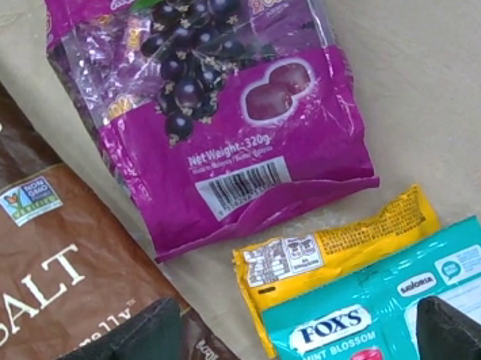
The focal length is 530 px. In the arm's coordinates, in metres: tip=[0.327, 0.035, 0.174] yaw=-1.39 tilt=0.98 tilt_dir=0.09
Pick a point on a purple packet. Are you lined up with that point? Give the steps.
Purple packet: pixel (216, 88)
Going straight down, the gripper lands at: (269, 301)
Error right in the image ≈ -0.027 m
Error up in the image ≈ 0.104 m
Image right, in the arm's axes = (cos(yaw), sin(yaw)) = (cos(-1.39), sin(-1.39)) = (0.180, -0.984)
Image up, in the arm's axes = (-sin(yaw), cos(yaw)) = (0.984, 0.180)
Move = error right * image right + error up * image up = -0.027 * (0.180, -0.984) + 0.104 * (0.984, 0.180) = (0.097, 0.045) m
New position = tip + move = (0.327, 0.035) + (0.097, 0.045) = (0.424, 0.080) m
Distance to move = sqrt(0.097^2 + 0.045^2) = 0.107 m
Lined up (within 0.02 m)? 0.107 >= 0.02, so no
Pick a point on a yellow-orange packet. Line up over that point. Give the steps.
Yellow-orange packet: pixel (275, 270)
Going straight down, the gripper lands at: (269, 301)
Error right in the image ≈ 0.004 m
Error up in the image ≈ 0.017 m
Image right, in the arm's axes = (cos(yaw), sin(yaw)) = (cos(-1.39), sin(-1.39)) = (0.180, -0.984)
Image up, in the arm's axes = (-sin(yaw), cos(yaw)) = (0.984, 0.180)
Move = error right * image right + error up * image up = 0.004 * (0.180, -0.984) + 0.017 * (0.984, 0.180) = (0.017, -0.001) m
New position = tip + move = (0.327, 0.035) + (0.017, -0.001) = (0.344, 0.034) m
Distance to move = sqrt(0.017^2 + (-0.001)^2) = 0.017 m
Lined up before the move (within 0.02 m)? 0.017 < 0.02, so yes
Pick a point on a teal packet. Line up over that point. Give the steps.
Teal packet: pixel (342, 337)
Going straight down, the gripper lands at: (269, 301)
Error right in the image ≈ 0.039 m
Error up in the image ≈ -0.019 m
Image right, in the arm's axes = (cos(yaw), sin(yaw)) = (cos(-1.39), sin(-1.39)) = (0.180, -0.984)
Image up, in the arm's axes = (-sin(yaw), cos(yaw)) = (0.984, 0.180)
Move = error right * image right + error up * image up = 0.039 * (0.180, -0.984) + (-0.019) * (0.984, 0.180) = (-0.012, -0.042) m
New position = tip + move = (0.327, 0.035) + (-0.012, -0.042) = (0.315, -0.007) m
Distance to move = sqrt((-0.012)^2 + (-0.042)^2) = 0.044 m
Lined up before the move (within 0.02 m)? 0.044 >= 0.02, so no
